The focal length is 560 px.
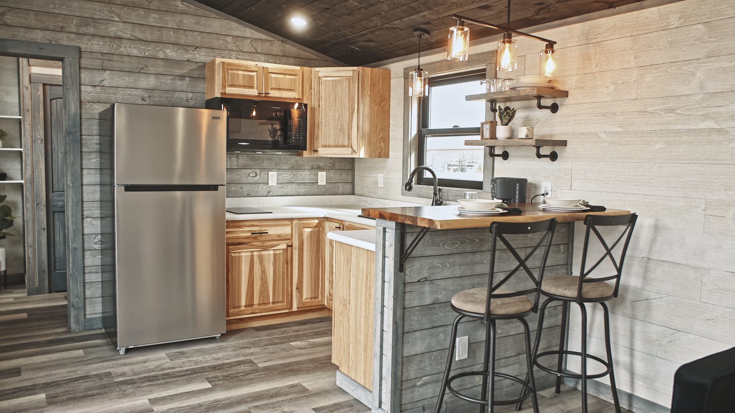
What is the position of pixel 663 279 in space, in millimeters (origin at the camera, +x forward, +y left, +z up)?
(2770, -1462, -361)

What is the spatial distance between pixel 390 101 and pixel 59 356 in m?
3.01

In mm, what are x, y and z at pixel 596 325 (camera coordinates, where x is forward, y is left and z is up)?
(3082, -1259, -652)

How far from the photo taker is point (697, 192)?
262cm

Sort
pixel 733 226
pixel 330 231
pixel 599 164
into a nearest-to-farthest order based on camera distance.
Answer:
pixel 733 226
pixel 599 164
pixel 330 231

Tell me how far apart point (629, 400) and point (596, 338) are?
1.14 feet

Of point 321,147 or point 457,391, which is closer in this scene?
point 457,391

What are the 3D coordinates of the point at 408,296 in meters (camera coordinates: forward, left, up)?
(2.61, -0.19, -0.42)

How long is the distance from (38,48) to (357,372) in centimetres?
309

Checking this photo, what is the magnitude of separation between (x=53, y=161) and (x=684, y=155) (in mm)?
5147

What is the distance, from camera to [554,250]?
3.14 metres

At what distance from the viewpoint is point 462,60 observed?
2.60 metres

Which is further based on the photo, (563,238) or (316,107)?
(316,107)

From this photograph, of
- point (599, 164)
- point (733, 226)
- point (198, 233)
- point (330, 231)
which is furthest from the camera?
point (330, 231)

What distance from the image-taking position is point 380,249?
261 centimetres

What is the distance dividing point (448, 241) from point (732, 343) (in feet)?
4.37

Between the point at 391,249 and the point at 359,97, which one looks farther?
the point at 359,97

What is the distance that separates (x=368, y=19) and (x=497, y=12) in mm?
1016

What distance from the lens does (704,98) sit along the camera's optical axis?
2.57m

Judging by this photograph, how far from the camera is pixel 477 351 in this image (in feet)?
9.48

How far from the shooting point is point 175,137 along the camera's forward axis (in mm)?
3633

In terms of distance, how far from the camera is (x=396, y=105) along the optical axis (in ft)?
15.0

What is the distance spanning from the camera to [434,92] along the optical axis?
4395 mm
